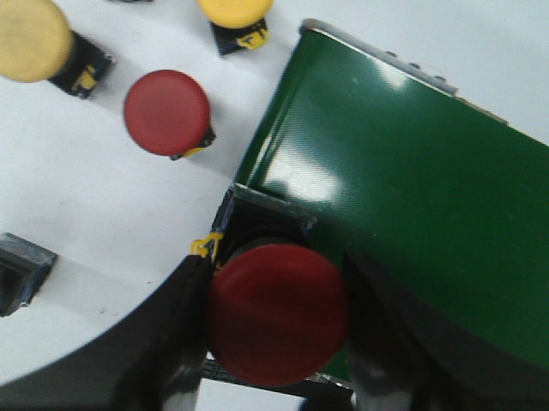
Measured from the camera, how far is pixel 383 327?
9.0cm

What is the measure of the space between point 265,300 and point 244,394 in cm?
21.3

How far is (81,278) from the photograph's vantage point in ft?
0.876

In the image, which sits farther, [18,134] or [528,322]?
[18,134]

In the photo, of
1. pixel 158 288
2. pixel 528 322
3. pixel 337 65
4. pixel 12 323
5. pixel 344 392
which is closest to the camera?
pixel 158 288

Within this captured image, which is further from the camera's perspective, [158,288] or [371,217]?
[371,217]

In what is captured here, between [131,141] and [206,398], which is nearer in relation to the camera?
[131,141]

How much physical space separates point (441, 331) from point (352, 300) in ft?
0.122

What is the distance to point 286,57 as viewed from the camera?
265 mm

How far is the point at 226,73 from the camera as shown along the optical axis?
0.863ft

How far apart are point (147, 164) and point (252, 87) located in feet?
0.268

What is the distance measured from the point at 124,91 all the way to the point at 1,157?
0.083 meters

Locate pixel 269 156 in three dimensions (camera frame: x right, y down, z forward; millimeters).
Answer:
(-3, -14, 201)

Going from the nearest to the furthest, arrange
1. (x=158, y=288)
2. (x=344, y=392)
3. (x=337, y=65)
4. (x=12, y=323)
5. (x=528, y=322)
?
(x=158, y=288) → (x=337, y=65) → (x=528, y=322) → (x=344, y=392) → (x=12, y=323)

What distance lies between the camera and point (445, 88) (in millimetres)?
204

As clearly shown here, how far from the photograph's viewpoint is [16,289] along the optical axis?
22.6 cm

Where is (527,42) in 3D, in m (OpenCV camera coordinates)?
(0.167, -0.095, 0.280)

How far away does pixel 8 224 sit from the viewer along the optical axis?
0.259 metres

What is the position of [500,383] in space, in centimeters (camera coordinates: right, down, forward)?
(3.2, 2.8, 6.0)

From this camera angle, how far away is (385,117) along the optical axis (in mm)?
203

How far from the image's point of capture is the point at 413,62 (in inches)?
10.78

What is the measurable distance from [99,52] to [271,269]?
179 mm

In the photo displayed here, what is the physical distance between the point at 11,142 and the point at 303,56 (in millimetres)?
184
